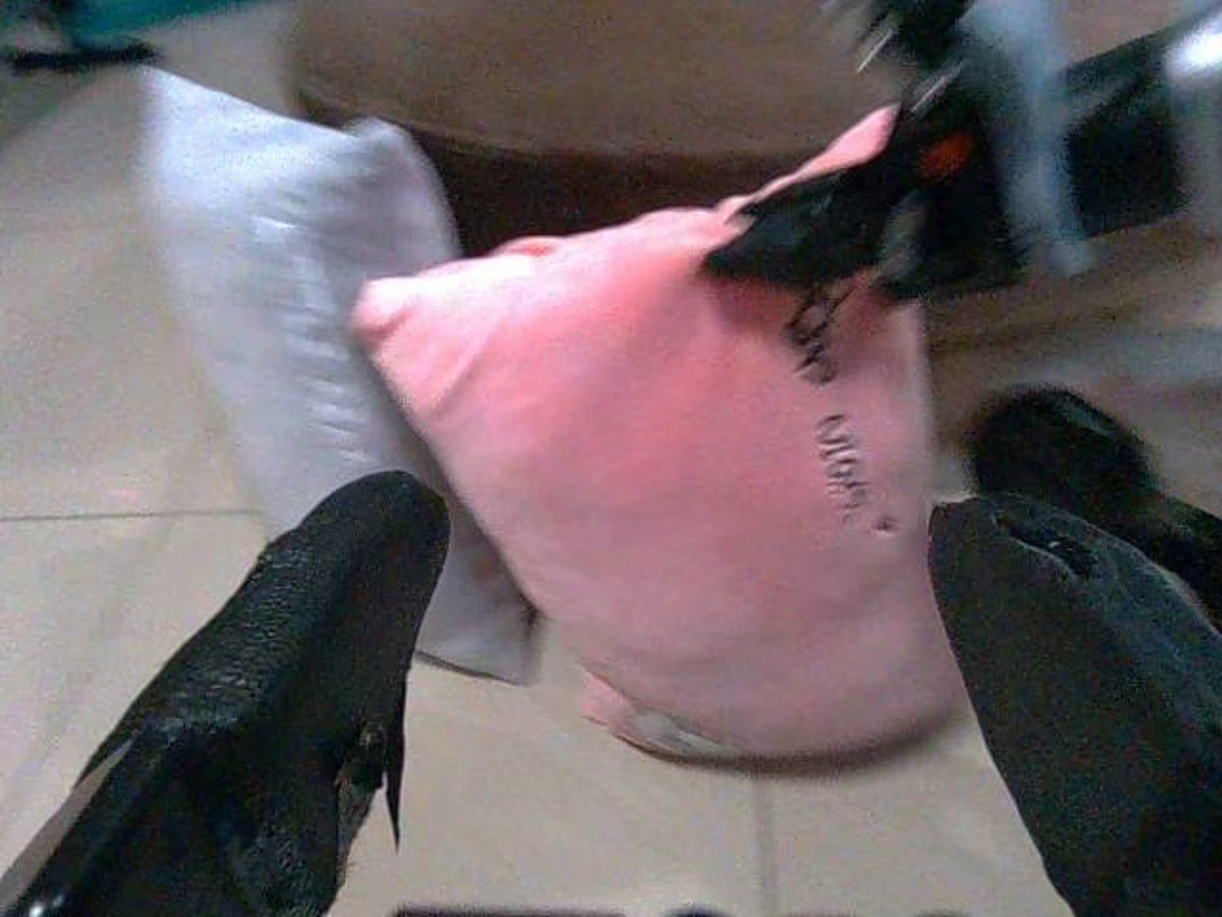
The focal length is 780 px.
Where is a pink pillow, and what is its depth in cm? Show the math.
Pixel: (711, 511)
Edges: (489, 534), (931, 444)
Size in the image = √((931 − 489)² + (534 − 444)²) = 451 px
Actual size ≈ 24.7 cm
Distance = focal length × actual size ÷ size in the image = 780 × 24.7 ÷ 451 = 42.7 cm
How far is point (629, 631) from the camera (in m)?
0.458
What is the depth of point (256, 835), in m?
0.061
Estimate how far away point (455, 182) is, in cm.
46.2
